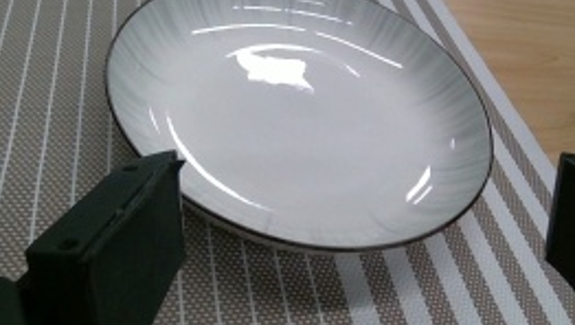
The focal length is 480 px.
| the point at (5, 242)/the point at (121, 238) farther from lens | The point at (5, 242) |
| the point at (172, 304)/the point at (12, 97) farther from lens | The point at (12, 97) |
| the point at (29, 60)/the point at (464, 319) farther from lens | The point at (29, 60) |
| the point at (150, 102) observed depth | 21.8 cm |
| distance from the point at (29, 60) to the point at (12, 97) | 2.6 cm |
